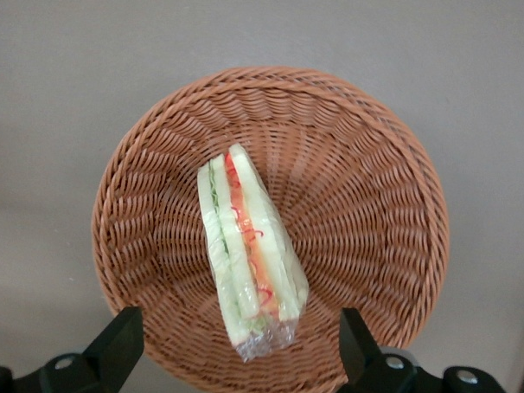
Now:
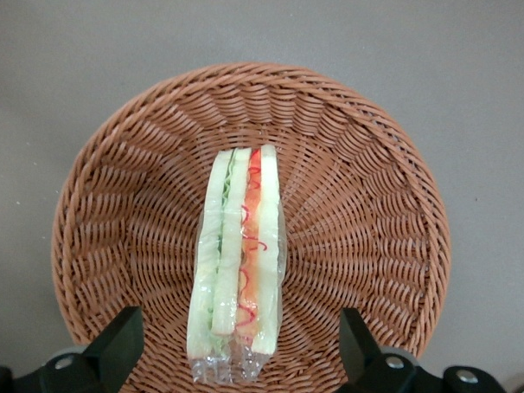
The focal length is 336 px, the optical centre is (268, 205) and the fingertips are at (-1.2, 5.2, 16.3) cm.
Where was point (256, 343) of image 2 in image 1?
[281, 313]
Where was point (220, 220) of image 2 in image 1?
[219, 226]
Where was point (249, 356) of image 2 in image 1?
[279, 325]
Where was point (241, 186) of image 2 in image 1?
[225, 191]
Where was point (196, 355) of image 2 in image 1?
[239, 340]
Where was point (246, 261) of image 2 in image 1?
[250, 252]
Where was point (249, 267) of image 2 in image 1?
[253, 255]
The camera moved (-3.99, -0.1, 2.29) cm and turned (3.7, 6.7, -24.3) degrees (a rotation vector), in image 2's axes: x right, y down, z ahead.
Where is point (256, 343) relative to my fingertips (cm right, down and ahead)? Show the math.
Same point in image 1: (281, 313)
Lens distortion: small
Corrected for the turn = (281, 313) rotated by (-3.7, -6.7, 24.3) degrees = (191, 325)
Parallax in x = 191 − 256 = -65 px
Pixels from centre = 191 − 268 = -77 px
Depth = (focal length × move right − pixels from centre × move ahead) ÷ parallax = (336 × (-3.99) − (-77) × 2.29) ÷ (-65) = (-1340.64 − (-176.33)) ÷ (-65) = -1164.31 ÷ (-65) = 17.9 cm
Right of the camera = (x − centre x) × depth ÷ focal length = (256 − 268) × 17.9 ÷ 336 = -0.6 cm
Down from the camera = (y − centre y) × depth ÷ focal length = (343 − 205) × 17.9 ÷ 336 = 7.4 cm
From the fingertips = (right, down, depth) − fingertips = (-0.6, 7.4, 17.9) − (-1.2, 5.2, 16.3) = (0.6, 2.2, 1.6) cm
If I closed now, would that point be between the fingertips? no
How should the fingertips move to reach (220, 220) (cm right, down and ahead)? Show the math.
Same point in image 1: (219, 226)
Lens distortion: small
Corrected for the turn = (219, 226) rotated by (-3.7, -6.7, 24.3) degrees = (170, 217)
Parallax in x = 170 − 220 = -50 px
Pixels from centre = 170 − 268 = -98 px
Depth = (focal length × move right − pixels from centre × move ahead) ÷ parallax = (336 × (-3.99) − (-98) × 2.29) ÷ (-50) = (-1340.64 − (-224.42)) ÷ (-50) = -1116.22 ÷ (-50) = 22.3 cm
Right of the camera = (x − centre x) × depth ÷ focal length = (220 − 268) × 22.3 ÷ 336 = -3.2 cm
Down from the camera = (y − centre y) × depth ÷ focal length = (220 − 205) × 22.3 ÷ 336 = 1.0 cm
From the fingertips = (right, down, depth) − fingertips = (-3.2, 1.0, 22.3) − (-1.2, 5.2, 16.3) = (-2.0, -4.2, 6.0) cm
If I closed now, would that point be between the fingertips? no
